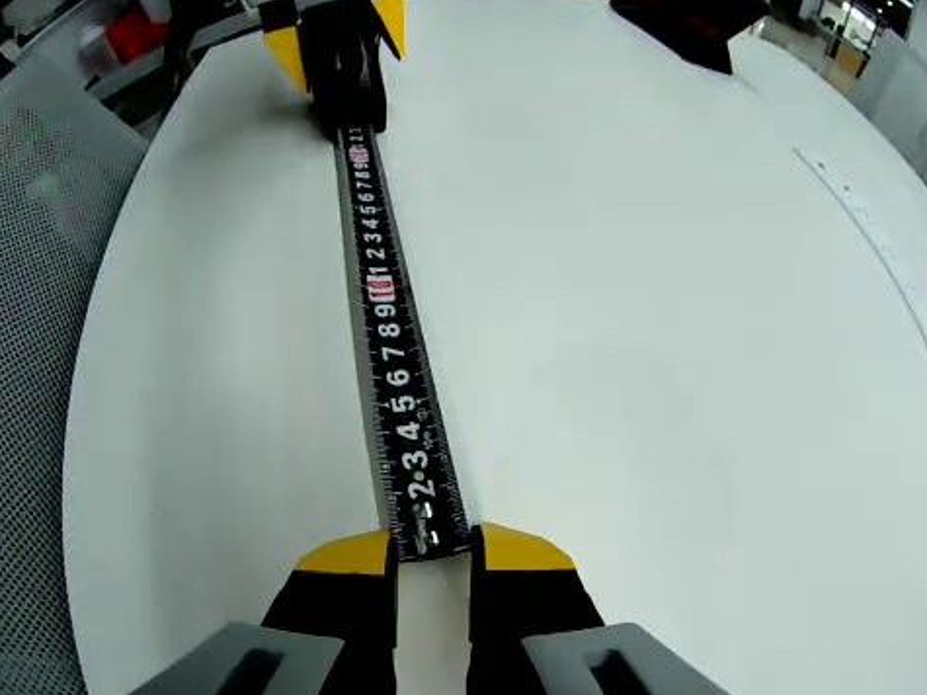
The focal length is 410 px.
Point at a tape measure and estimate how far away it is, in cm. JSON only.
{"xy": [428, 526], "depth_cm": 11.4}
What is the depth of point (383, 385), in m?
0.143
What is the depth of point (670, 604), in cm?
10.4
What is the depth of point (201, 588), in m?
0.112
